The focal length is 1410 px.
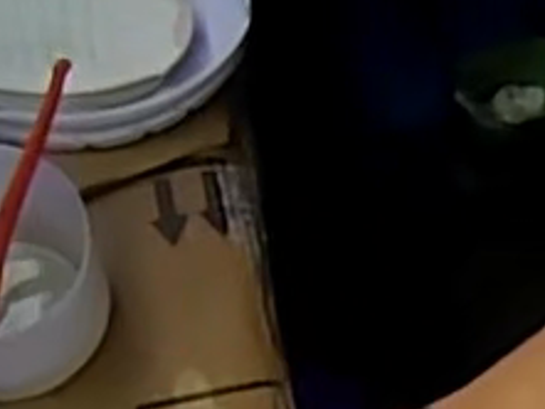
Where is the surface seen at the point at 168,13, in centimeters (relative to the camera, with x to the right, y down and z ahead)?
(-5.4, -10.0, 73.0)

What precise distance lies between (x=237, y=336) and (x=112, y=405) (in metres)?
0.069

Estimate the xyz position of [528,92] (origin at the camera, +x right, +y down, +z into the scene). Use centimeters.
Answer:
(22.7, -10.0, 124.6)

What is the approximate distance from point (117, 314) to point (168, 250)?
0.145ft

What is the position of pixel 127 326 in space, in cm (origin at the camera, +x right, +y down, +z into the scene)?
(-7.1, 5.9, 68.5)

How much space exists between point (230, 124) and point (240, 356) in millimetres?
129

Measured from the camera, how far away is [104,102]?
27.63 inches

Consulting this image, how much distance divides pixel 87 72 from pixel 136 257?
99 mm

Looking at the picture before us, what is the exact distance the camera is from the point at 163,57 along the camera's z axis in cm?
71.8

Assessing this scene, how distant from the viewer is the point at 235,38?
717 millimetres

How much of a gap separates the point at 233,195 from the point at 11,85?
0.127 meters

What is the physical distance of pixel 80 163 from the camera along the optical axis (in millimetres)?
714

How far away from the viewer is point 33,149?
635 millimetres

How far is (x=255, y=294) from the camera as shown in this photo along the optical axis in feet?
2.311

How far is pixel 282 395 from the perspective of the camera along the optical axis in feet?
2.205

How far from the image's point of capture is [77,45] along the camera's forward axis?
714 millimetres

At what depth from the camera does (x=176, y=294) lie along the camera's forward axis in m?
0.697
